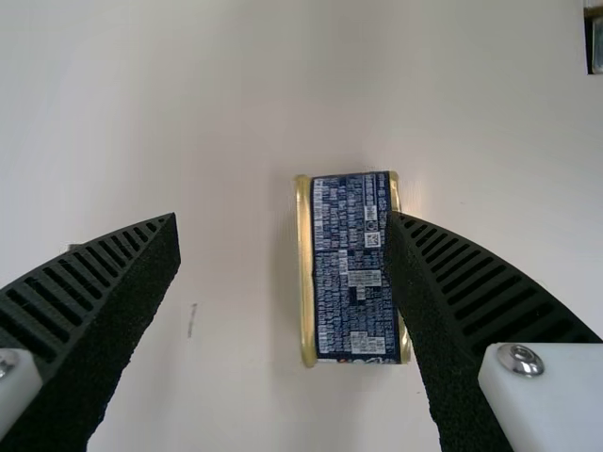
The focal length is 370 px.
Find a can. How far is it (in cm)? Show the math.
Position in the image: (352, 324)
Edge pixels: (348, 174), (356, 362)
Size in the image = sqrt((356 - 348)^2 + (362 - 174)^2) = 188 px
Real size: about 10.1 cm
Distance from the camera = focal length * real size / size in the image = 370 * 10.1 / 188 = 19.9 cm
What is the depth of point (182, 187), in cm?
27.7
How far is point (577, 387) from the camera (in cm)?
6.1
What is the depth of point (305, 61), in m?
0.26
